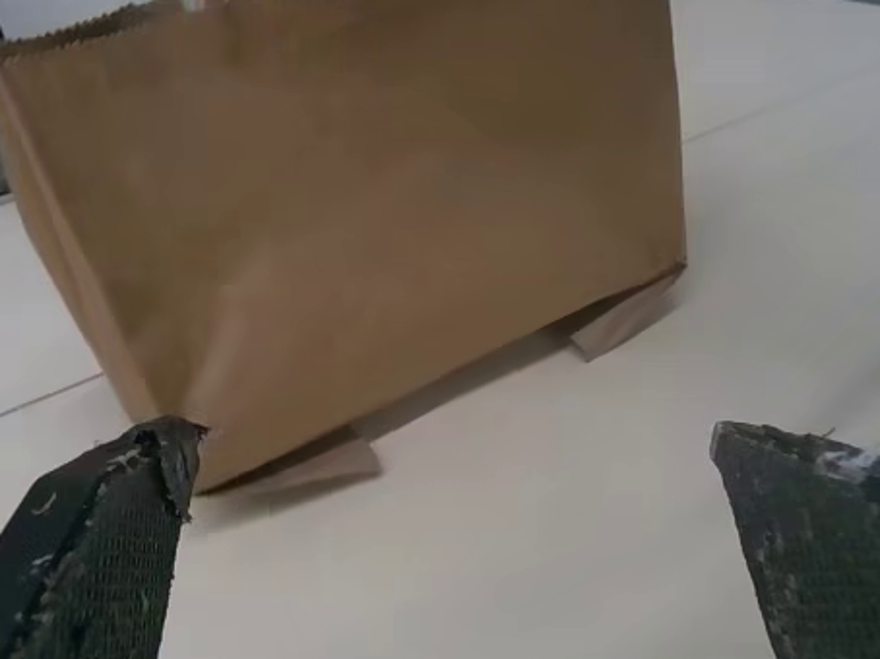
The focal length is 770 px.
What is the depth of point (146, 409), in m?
0.22
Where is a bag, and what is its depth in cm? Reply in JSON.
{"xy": [309, 192], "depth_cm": 21.5}
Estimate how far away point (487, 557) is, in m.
0.23
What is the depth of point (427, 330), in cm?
24.9
